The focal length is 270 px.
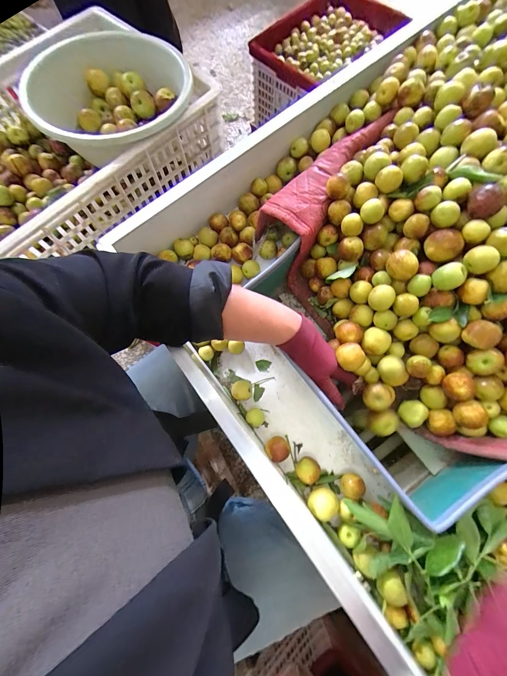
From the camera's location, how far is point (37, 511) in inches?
6.33

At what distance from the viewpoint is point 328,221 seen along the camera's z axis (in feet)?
1.391

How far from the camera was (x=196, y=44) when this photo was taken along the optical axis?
1.613m

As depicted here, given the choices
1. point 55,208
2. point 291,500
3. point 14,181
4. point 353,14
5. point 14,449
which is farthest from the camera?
point 353,14

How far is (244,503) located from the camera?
520 mm

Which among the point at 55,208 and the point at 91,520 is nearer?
the point at 91,520

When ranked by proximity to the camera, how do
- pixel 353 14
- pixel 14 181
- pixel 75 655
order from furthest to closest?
1. pixel 353 14
2. pixel 14 181
3. pixel 75 655

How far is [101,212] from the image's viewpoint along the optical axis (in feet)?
1.612

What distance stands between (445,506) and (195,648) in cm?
31.0

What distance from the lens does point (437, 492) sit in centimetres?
36.0

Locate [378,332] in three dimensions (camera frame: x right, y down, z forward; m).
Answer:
(0.185, -0.008, 0.394)

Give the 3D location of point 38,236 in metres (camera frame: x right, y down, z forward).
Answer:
(-0.340, -0.161, 0.424)

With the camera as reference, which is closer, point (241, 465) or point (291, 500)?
point (291, 500)

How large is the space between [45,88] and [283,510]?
2.596 feet

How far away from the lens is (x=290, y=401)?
0.445 metres

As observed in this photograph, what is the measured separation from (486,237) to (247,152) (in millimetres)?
375

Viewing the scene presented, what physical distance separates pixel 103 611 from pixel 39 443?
10.9 cm

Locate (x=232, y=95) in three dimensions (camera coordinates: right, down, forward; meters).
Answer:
(-0.126, -1.482, 1.635)

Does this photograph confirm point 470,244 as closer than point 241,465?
Yes

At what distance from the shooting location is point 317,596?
0.423m

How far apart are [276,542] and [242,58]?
91.80 inches

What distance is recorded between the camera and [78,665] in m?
0.133

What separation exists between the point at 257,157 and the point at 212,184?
99 millimetres
